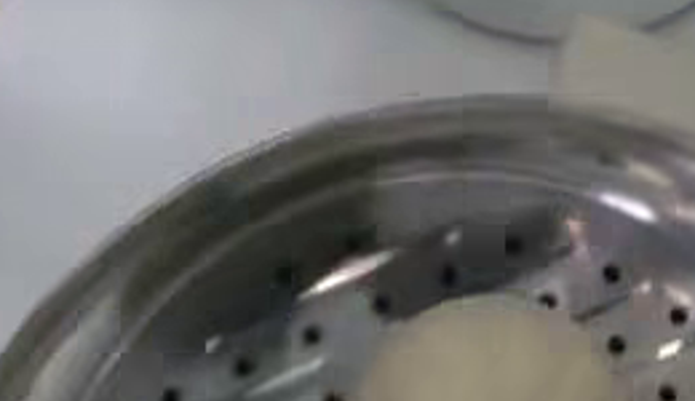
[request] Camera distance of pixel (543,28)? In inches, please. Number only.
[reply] 18
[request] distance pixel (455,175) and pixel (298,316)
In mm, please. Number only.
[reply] 70
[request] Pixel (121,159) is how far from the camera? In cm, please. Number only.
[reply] 46
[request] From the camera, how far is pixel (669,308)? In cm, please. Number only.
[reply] 28
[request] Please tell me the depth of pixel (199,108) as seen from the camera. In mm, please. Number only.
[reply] 460
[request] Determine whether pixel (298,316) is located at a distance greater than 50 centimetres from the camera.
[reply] no
